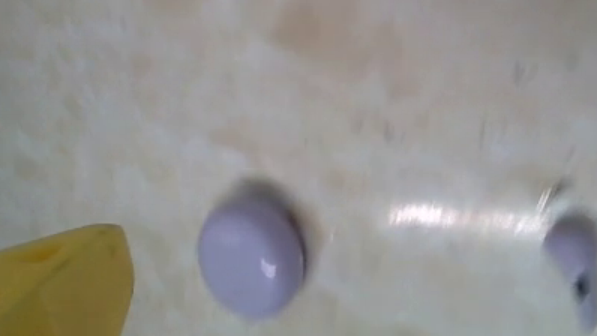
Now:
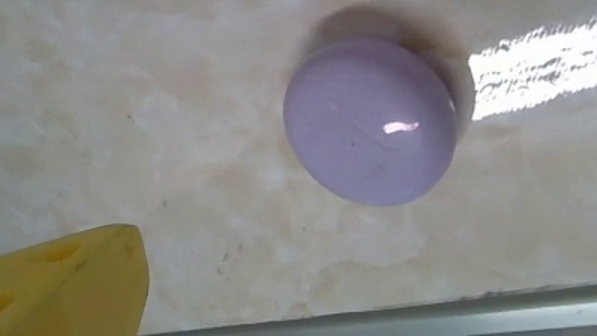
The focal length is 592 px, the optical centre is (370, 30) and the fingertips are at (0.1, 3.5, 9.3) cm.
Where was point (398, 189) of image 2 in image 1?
[254, 307]
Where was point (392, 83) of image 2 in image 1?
[271, 241]
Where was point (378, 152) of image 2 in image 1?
[249, 280]
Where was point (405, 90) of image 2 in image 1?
[277, 249]
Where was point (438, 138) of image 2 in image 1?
[287, 286]
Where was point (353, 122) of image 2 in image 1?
[239, 255]
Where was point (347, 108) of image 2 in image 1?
[239, 244]
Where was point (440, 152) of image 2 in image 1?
[286, 294]
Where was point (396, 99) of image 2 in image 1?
[270, 252]
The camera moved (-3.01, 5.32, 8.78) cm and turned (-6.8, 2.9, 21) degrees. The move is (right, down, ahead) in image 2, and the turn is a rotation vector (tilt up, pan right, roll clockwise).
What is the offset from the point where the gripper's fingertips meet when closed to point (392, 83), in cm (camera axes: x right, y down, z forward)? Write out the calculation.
In image 1: (271, 241)
Lens distortion: small
With the camera's turn undone = (271, 241) rotated by (6.8, -2.9, -21) degrees = (312, 193)
Disparity in y = 193 - 83 = 110 px
Pixels from centre = 193 - 30 = 163 px
Depth = (focal length * move down - pixels from centre * move ahead) / disparity = (592 * 5.32 - 163 * 8.78) / 110 = (3149.44 - 1431.14) / 110 = 1718.3 / 110 = 15.6 cm
Right of the camera = (x - centre x) * depth / focal length = (392 - 370) * 15.6 / 592 = 0.6 cm
Down from the camera = (y - centre y) * depth / focal length = (83 - 30) * 15.6 / 592 = 1.4 cm
From the fingertips = (right, down, depth) - fingertips = (0.6, 1.4, 15.6) - (0.1, 3.5, 9.3) = (0.5, -2.1, 6.3) cm
Between the fingers? no
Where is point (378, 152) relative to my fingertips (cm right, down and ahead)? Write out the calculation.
In image 1: (249, 280)
Lens distortion: small
With the camera's turn undone = (249, 280) rotated by (6.8, -2.9, -21) degrees = (306, 234)
Disparity in y = 234 - 152 = 82 px
Pixels from centre = 234 - 30 = 204 px
Depth = (focal length * move down - pixels from centre * move ahead) / disparity = (592 * 5.32 - 204 * 8.78) / 82 = (3149.44 - 1791.12) / 82 = 1358.32 / 82 = 16.6 cm
Right of the camera = (x - centre x) * depth / focal length = (378 - 370) * 16.6 / 592 = 0.2 cm
Down from the camera = (y - centre y) * depth / focal length = (152 - 30) * 16.6 / 592 = 3.4 cm
From the fingertips = (right, down, depth) - fingertips = (0.2, 3.4, 16.6) - (0.1, 3.5, 9.3) = (0.1, -0.1, 7.3) cm
Between the fingers? no
